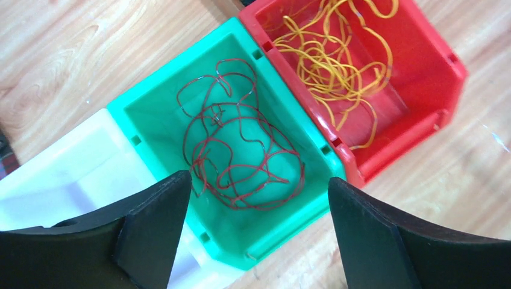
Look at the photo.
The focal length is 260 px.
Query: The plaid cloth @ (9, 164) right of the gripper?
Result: nope
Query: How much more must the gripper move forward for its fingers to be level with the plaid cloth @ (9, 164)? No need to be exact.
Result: 3 in
